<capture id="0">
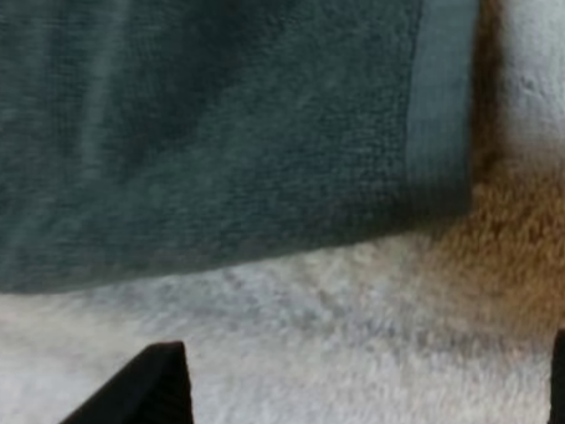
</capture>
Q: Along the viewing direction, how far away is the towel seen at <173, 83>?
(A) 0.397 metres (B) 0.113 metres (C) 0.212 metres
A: (C)
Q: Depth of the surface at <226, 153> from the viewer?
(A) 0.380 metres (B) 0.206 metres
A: (B)
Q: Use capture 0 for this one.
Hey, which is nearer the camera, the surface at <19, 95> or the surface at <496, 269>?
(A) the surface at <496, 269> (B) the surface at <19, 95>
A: (A)
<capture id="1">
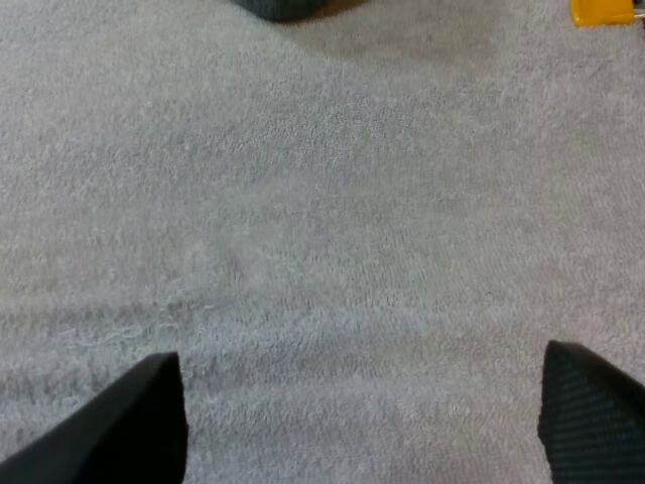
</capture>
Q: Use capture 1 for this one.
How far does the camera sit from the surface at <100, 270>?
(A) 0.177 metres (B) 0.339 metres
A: (B)
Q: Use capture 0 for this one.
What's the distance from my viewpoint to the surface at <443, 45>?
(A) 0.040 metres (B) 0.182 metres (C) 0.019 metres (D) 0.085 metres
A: (B)
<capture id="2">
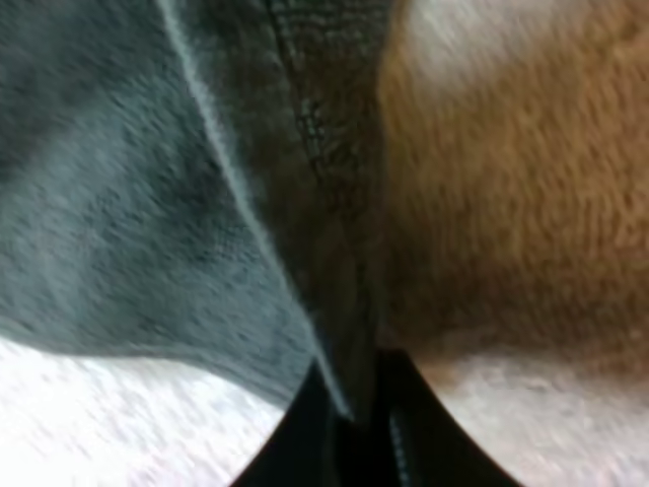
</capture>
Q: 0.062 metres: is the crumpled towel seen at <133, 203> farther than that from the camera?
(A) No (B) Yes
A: (B)
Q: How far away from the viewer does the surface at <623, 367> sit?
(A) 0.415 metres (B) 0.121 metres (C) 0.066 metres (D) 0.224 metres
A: (B)
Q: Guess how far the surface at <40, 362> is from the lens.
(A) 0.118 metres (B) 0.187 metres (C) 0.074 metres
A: (B)
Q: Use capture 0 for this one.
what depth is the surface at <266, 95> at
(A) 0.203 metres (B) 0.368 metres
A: (A)
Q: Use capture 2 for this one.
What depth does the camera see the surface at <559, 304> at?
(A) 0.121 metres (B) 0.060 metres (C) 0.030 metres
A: (A)
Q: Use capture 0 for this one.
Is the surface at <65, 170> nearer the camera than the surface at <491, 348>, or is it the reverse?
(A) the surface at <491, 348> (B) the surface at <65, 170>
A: (A)
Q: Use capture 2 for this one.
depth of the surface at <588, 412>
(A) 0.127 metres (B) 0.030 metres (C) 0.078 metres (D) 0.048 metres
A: (A)
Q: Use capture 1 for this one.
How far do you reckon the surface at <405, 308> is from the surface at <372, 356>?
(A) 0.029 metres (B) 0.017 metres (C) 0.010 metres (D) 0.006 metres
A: (A)
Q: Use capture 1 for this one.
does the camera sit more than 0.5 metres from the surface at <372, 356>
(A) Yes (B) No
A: (B)
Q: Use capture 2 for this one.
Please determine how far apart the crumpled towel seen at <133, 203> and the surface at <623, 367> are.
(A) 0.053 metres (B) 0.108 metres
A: (B)
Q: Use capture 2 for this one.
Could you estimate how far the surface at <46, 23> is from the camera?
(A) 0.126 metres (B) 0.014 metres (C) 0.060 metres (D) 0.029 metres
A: (A)
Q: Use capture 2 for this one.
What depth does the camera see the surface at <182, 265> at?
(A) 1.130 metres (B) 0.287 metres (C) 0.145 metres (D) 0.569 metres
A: (C)
